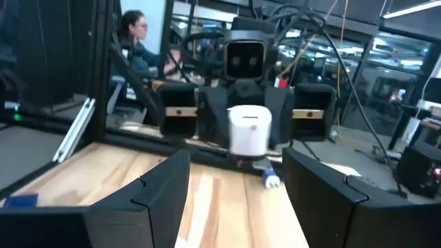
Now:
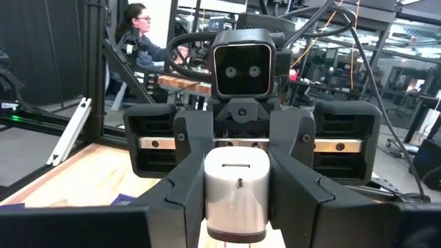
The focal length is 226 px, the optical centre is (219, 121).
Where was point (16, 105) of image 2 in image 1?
[18, 105]
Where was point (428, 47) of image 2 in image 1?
[409, 59]
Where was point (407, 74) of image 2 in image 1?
[390, 84]
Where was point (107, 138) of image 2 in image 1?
[110, 138]
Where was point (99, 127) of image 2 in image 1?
[101, 127]
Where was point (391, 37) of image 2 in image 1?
[374, 49]
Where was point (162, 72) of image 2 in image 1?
[157, 77]
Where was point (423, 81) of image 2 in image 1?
[404, 91]
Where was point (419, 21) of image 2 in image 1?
[400, 34]
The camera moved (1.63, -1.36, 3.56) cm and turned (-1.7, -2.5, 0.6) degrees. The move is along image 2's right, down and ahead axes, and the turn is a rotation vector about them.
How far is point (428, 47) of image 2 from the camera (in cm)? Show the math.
In image 1: (409, 59)
Lens distortion: small
Corrected for the turn = (409, 59) rotated by (1.7, 2.5, -0.6) degrees = (428, 47)
Disparity in x = 428 − 428 = 0 px, too small to triangulate
Estimated depth ≈ 381.3 cm
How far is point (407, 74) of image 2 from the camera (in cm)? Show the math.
In image 1: (390, 84)
Lens distortion: small
Corrected for the turn = (390, 84) rotated by (1.7, 2.5, -0.6) degrees = (407, 74)
Disparity in x = 407 − 407 = 0 px, too small to triangulate
Estimated depth ≈ 384.2 cm
